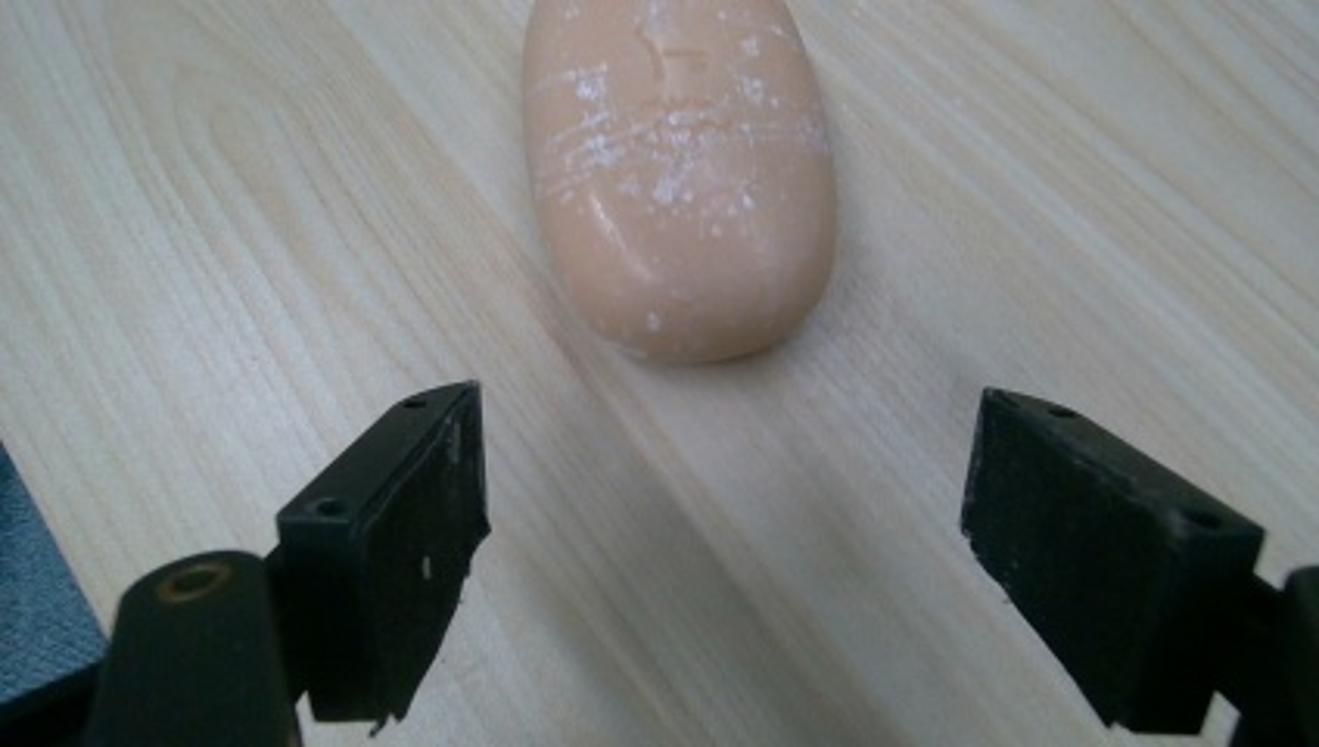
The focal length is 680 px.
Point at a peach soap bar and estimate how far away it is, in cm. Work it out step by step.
Position in the image: (676, 172)
Edge pixels: (533, 182), (835, 182)
Apparent span = 835 − 533 = 302 px
Real span ≈ 5.6 cm
Distance from the camera = focal length × real span / apparent span = 680 × 5.6 / 302 = 12.6 cm
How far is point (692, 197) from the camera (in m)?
0.117
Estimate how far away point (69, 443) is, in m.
0.136
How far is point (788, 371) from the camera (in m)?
0.137
